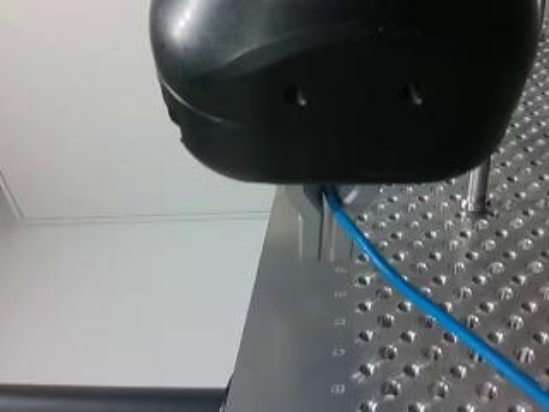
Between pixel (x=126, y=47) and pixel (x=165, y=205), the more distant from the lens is pixel (x=165, y=205).
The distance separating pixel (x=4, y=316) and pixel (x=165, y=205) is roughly 0.5 metres.
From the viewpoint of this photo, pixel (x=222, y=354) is 1.1 metres away.
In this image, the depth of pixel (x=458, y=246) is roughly 0.3 metres.
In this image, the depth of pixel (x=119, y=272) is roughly 1.4 metres.
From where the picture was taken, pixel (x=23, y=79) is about 1.4 metres away.
